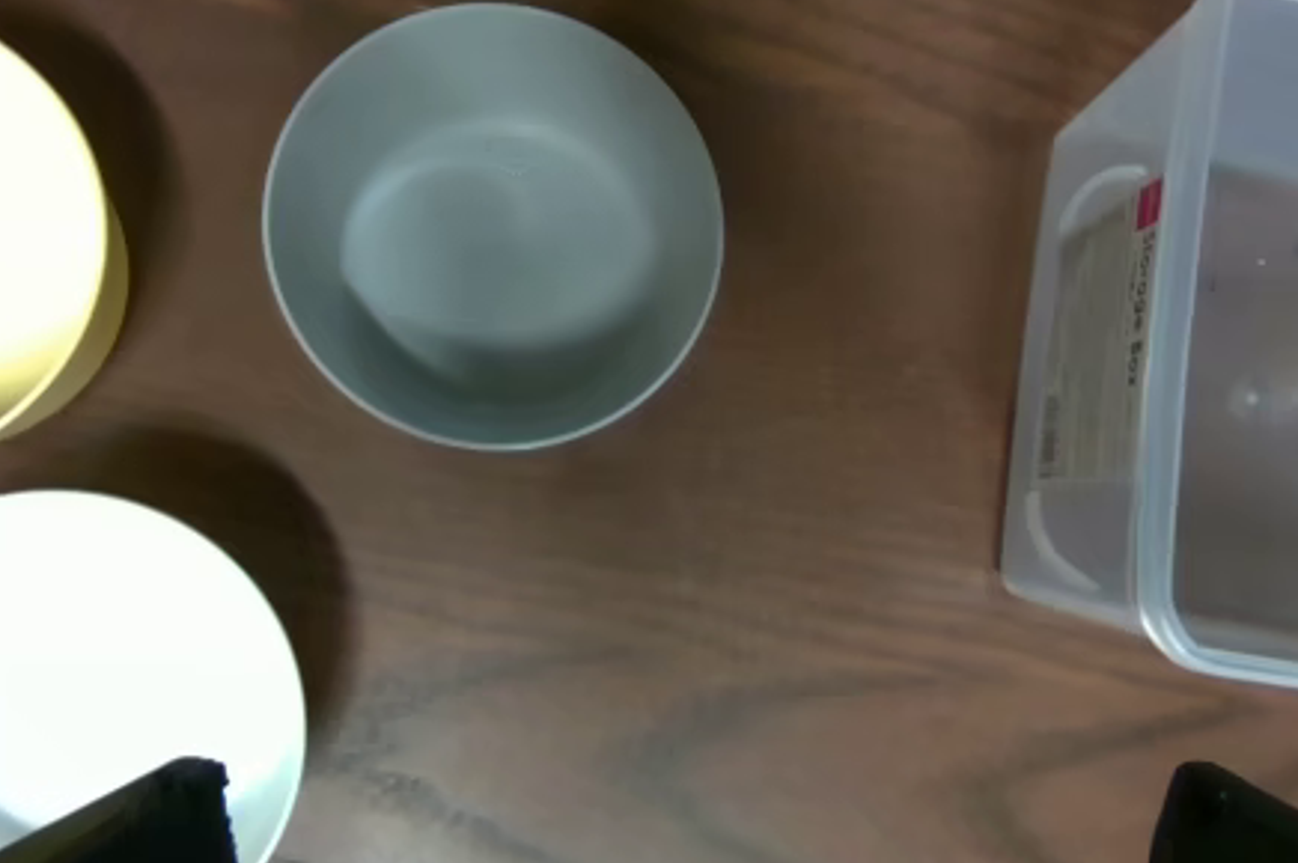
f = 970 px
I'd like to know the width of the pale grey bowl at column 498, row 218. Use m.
0.121 m
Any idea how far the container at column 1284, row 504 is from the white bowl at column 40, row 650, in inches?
15.8 in
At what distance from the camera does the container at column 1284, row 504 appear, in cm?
33.6 cm
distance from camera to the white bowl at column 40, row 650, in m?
0.271 m
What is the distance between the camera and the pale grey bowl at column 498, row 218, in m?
0.299 m
